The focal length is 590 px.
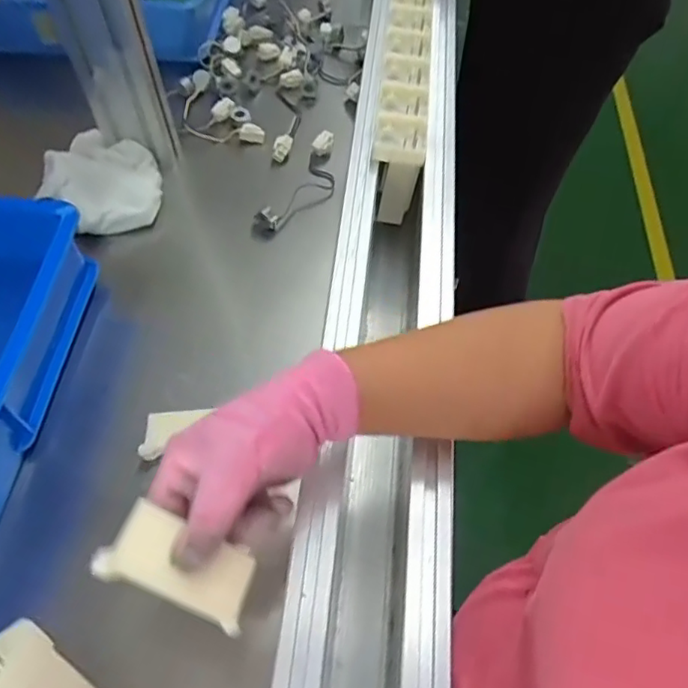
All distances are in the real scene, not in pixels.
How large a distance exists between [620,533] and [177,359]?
0.517m

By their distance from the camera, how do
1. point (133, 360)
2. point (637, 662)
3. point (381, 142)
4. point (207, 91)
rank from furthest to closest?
point (207, 91)
point (133, 360)
point (381, 142)
point (637, 662)

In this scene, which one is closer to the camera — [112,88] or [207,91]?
[112,88]

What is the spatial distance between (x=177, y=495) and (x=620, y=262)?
1.680 metres

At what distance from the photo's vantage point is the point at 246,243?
2.344ft

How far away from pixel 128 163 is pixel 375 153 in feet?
1.125

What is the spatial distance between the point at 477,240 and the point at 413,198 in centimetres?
89.6

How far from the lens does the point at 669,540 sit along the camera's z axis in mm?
219

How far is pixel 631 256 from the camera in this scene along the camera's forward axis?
1695 millimetres

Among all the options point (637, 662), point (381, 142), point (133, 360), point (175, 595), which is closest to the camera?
point (637, 662)

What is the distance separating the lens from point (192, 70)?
2.869 ft

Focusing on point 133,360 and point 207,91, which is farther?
point 207,91

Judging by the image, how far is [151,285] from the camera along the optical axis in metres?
0.680

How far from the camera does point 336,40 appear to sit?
88.8 cm

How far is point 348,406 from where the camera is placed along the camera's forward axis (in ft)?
1.126

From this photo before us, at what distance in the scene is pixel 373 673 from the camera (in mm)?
455

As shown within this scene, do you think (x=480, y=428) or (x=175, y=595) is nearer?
(x=175, y=595)

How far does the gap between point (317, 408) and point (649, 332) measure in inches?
6.92

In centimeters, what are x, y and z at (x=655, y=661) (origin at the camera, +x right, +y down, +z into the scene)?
(10.8, 11.0, 20.5)

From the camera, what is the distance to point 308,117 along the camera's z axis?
82.9 cm

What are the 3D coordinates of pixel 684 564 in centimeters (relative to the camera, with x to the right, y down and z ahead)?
(12.1, 7.8, 21.0)

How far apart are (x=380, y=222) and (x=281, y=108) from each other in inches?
11.55

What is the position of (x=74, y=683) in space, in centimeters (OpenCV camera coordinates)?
(-12.2, 15.4, 26.8)
